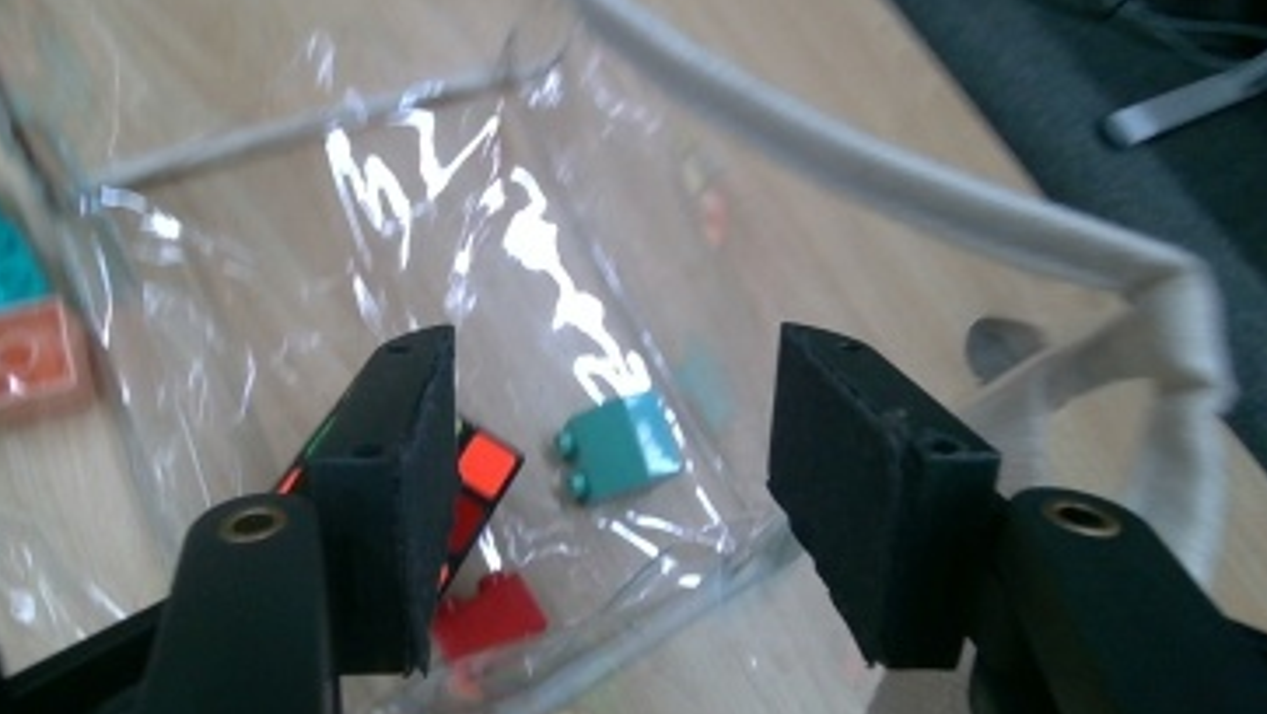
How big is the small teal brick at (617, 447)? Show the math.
Actual size ≈ 4.2 cm
Edge pixels: (568, 464), (674, 429)
Size in pixels = √((674 - 568)² + (464 - 429)²) = 112 px
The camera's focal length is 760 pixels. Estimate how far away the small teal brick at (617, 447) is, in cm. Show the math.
Distance from the camera = focal length · actual size / size in pixels = 760 · 4.2 / 112 = 28.5 cm
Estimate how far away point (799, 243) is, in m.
0.349
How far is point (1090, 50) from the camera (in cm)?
144.4
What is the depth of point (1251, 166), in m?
1.406
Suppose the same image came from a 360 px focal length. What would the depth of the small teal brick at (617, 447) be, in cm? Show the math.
Distance from the camera = focal length · actual size / size in pixels = 360 · 4.2 / 112 = 13.5 cm
